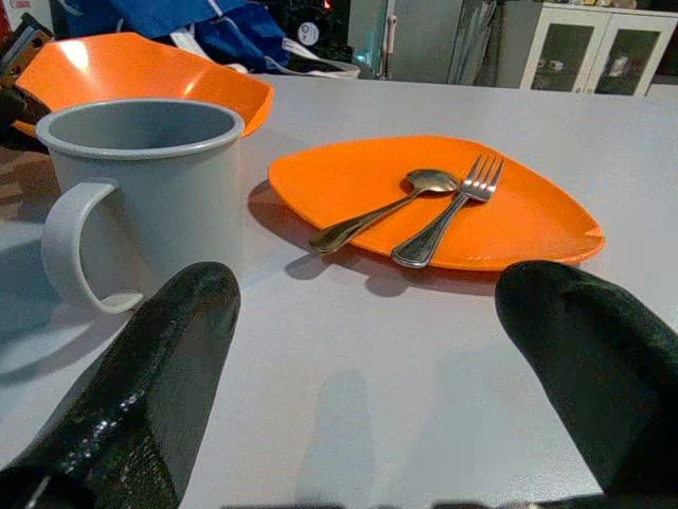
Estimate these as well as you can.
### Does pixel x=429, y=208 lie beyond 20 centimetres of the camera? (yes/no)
yes

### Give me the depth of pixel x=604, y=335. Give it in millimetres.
around 71 millimetres

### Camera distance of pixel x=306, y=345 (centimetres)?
around 18.8 centimetres

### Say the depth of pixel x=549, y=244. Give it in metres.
around 0.267 metres

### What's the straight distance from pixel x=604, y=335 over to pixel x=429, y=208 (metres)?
around 0.240 metres

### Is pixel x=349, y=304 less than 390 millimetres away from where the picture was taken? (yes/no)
yes

